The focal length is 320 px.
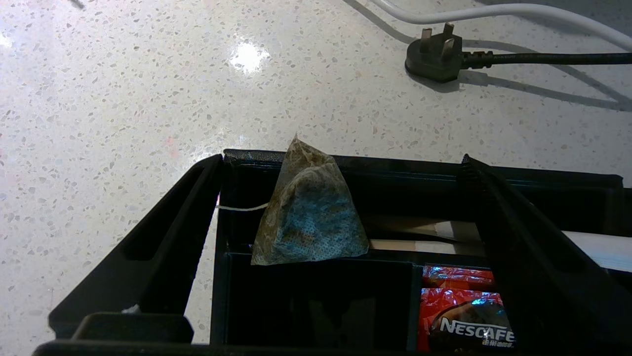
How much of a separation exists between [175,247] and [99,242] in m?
0.168

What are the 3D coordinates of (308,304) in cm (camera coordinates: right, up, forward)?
(-0.3, -5.2, 13.0)

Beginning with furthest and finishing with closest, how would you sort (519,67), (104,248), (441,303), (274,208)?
(519,67) > (104,248) > (441,303) > (274,208)

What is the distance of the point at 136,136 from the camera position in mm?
230

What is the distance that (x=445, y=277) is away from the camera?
0.147 metres

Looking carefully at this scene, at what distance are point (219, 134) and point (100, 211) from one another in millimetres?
95

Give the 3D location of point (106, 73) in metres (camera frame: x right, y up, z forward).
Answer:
(-0.161, 0.079, 0.242)

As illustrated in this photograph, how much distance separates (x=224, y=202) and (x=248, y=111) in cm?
13.1

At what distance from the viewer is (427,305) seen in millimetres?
149

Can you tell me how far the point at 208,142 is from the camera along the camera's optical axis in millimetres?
230

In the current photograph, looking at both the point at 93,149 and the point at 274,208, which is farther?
the point at 93,149

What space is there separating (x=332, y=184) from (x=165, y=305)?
5.8 centimetres

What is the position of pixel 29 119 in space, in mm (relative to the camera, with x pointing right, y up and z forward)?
(-209, 41, 230)

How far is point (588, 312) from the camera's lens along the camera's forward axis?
63mm

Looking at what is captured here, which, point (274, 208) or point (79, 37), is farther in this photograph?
point (79, 37)

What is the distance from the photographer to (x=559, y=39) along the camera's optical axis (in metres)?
0.255

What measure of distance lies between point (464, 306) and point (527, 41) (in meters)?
0.226

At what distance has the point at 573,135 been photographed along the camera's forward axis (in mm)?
237

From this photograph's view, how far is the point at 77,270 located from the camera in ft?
0.659

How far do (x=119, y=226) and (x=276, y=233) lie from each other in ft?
0.520

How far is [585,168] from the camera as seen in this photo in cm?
23.1

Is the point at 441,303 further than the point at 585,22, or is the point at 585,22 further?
the point at 585,22

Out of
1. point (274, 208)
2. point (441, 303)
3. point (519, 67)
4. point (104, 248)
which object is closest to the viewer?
point (274, 208)
